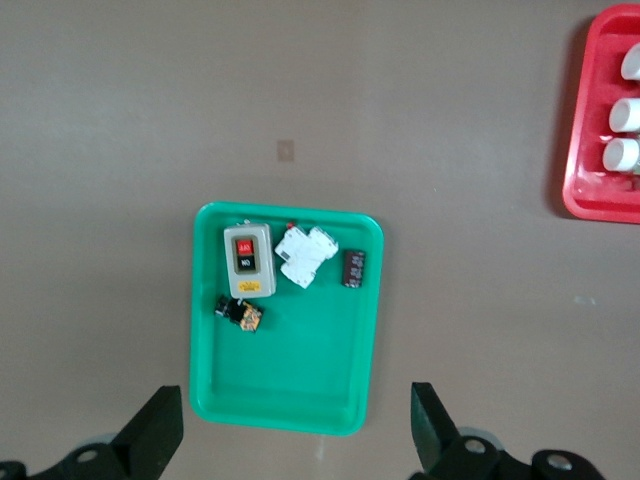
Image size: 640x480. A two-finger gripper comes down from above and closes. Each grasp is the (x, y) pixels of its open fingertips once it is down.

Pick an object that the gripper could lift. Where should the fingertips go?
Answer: [[222, 253], [283, 263]]

